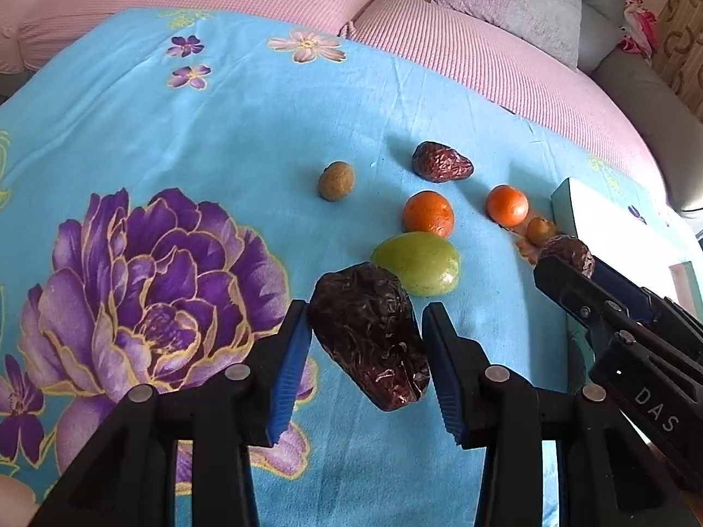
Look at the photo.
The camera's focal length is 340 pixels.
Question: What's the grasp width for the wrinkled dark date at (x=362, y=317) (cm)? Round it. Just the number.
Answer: 3

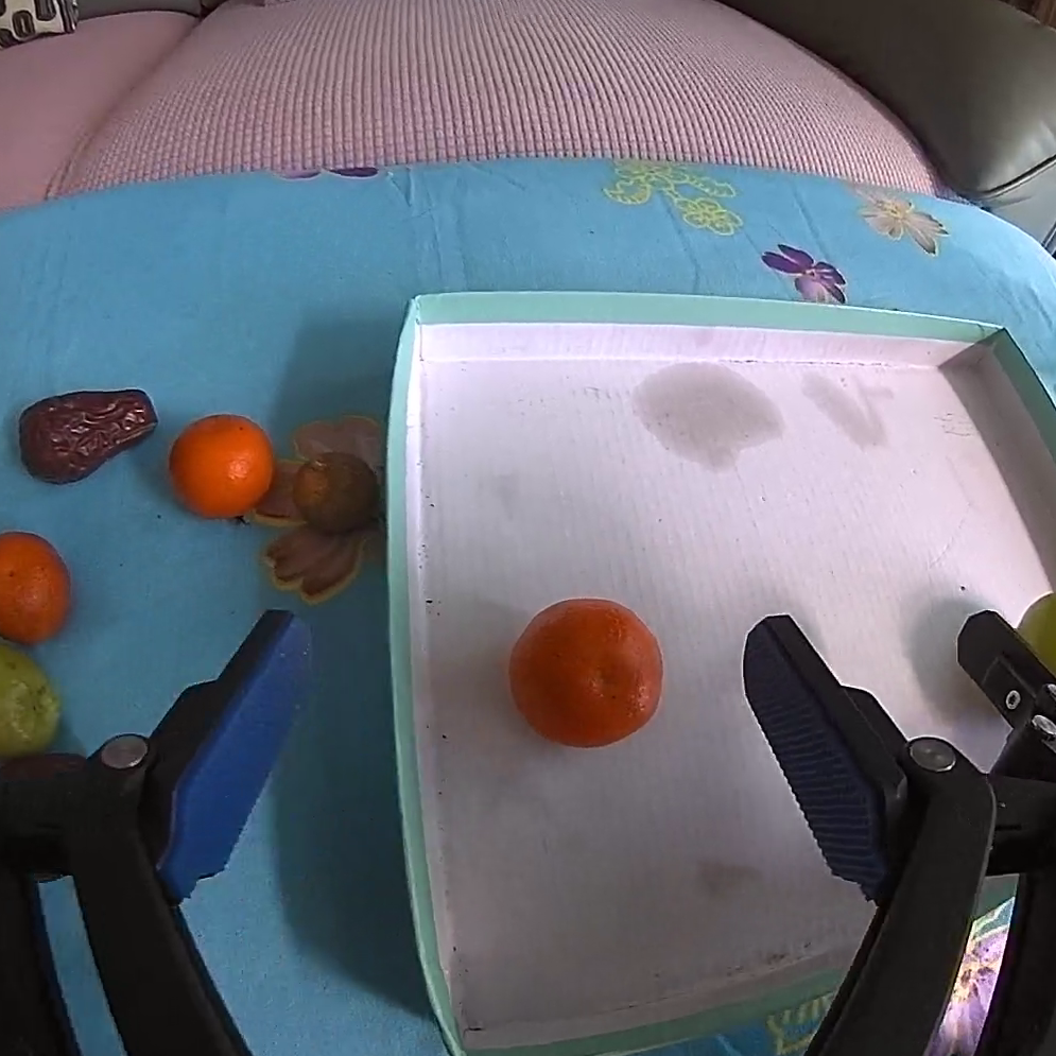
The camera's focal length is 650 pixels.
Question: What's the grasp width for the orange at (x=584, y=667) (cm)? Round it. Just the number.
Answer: 4

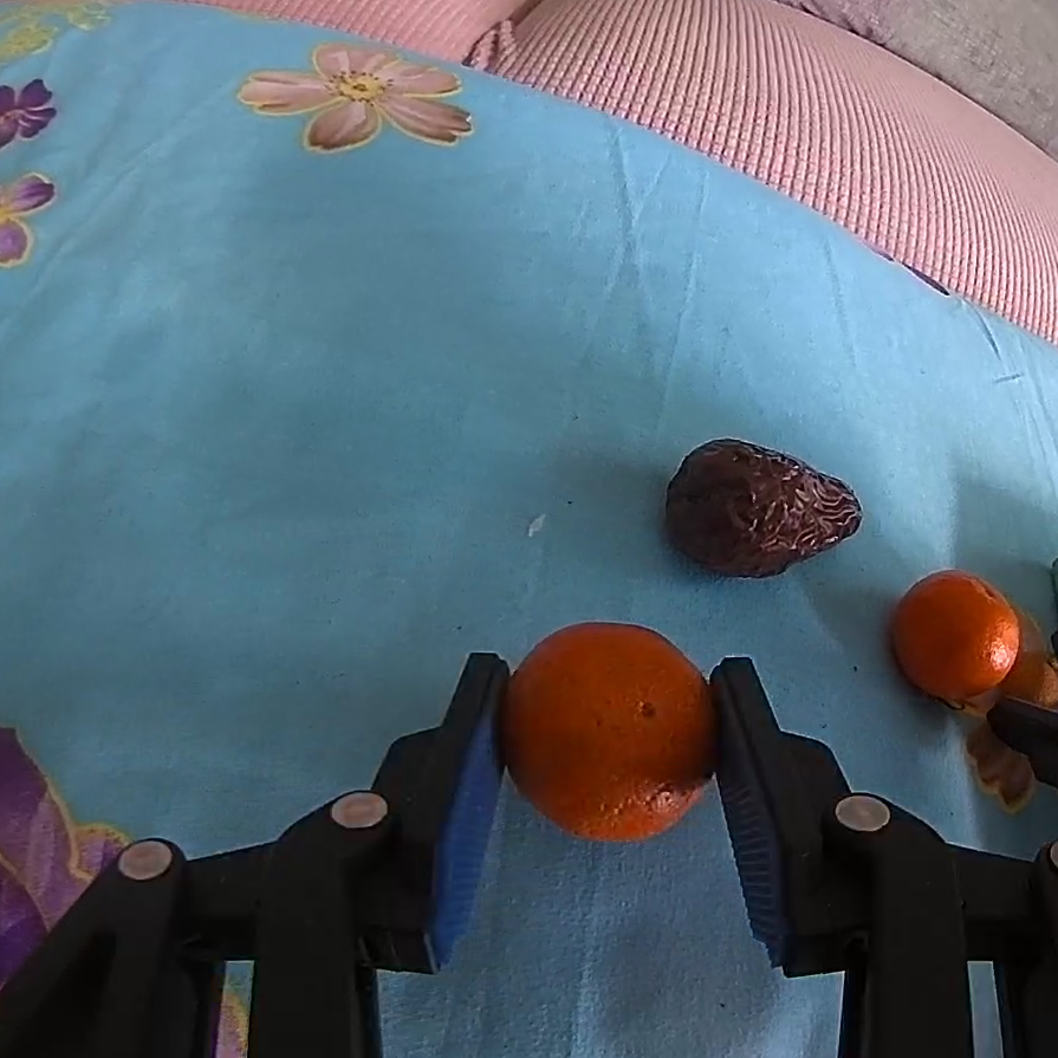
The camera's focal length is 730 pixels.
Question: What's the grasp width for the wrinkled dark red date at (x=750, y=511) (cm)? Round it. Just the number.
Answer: 3

